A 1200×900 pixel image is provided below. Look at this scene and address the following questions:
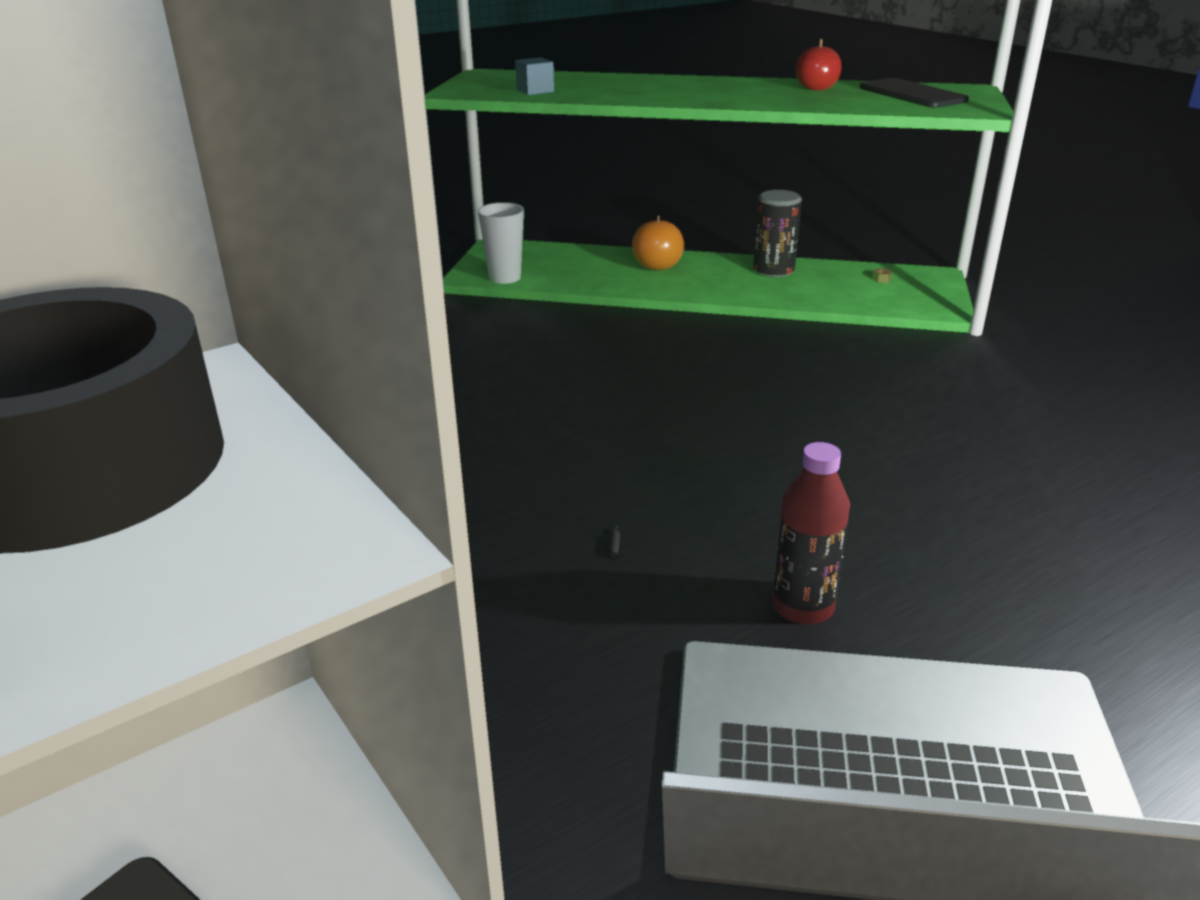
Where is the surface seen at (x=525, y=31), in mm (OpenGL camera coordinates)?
(-277, 1557, -3680)

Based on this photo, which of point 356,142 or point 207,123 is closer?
point 356,142

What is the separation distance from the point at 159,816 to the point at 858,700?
1.735ft

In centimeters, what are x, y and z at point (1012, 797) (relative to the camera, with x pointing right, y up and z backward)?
(29.7, -25.0, -71.3)

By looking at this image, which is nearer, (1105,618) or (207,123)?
(207,123)

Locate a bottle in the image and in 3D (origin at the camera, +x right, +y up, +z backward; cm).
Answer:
(811,538), at (18.0, -7.5, -84.1)

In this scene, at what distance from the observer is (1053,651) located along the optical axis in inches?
33.73

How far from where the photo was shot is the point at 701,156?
2205 millimetres

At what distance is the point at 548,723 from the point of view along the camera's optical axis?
0.793 meters

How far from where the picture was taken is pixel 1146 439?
45.47 inches

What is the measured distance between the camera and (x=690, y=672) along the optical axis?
82.3 cm

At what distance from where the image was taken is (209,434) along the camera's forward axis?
1.139 feet

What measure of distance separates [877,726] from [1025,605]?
0.234 m

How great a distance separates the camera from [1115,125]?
240.0 cm

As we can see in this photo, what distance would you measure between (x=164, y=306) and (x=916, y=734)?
63.3cm

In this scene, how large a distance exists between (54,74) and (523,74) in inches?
44.36

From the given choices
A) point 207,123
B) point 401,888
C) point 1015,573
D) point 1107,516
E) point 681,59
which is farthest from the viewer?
point 681,59

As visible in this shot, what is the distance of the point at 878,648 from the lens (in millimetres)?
862
